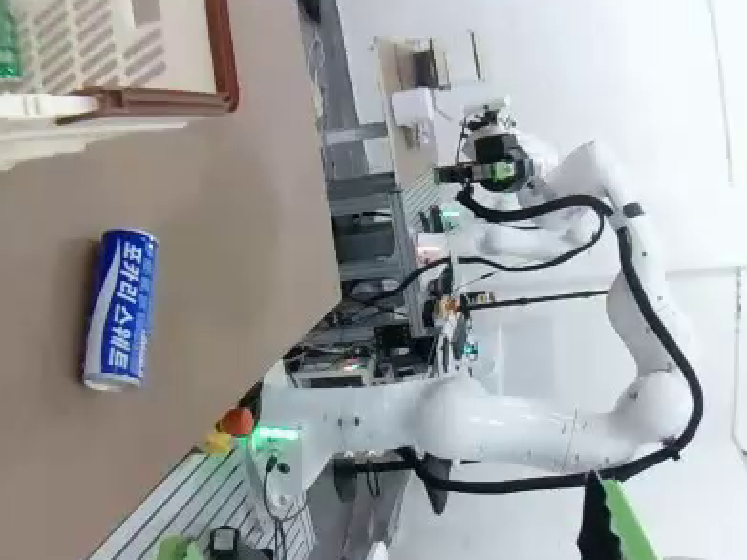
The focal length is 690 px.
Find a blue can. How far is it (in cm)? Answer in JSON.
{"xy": [119, 310], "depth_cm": 55.3}
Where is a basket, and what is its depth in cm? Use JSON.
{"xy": [29, 102], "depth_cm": 23.8}
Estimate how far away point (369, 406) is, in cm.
112.7
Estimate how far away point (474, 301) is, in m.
3.454
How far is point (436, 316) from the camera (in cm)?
301.3
